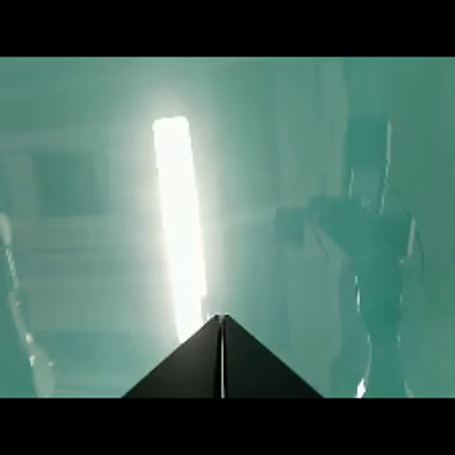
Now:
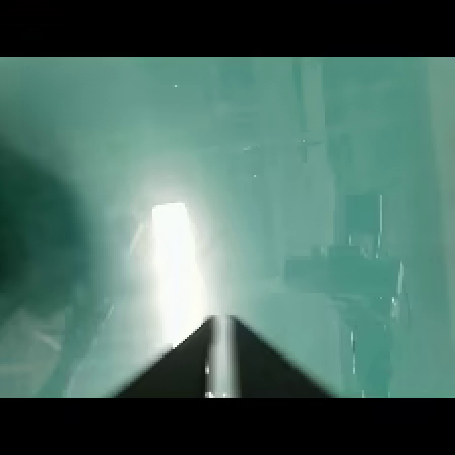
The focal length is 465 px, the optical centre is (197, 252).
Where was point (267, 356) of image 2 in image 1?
on the gripper
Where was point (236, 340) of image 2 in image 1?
on the gripper
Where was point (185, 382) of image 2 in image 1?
on the gripper
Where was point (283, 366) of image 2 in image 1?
on the gripper
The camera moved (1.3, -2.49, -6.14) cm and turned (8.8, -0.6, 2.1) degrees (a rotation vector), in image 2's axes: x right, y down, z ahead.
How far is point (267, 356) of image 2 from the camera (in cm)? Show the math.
Match in image 1: it moves with the camera, so can't triangulate
Estimated depth ~ 15.3 cm
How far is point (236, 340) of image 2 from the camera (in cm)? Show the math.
Match in image 1: it moves with the camera, so can't triangulate
Estimated depth ~ 16.8 cm
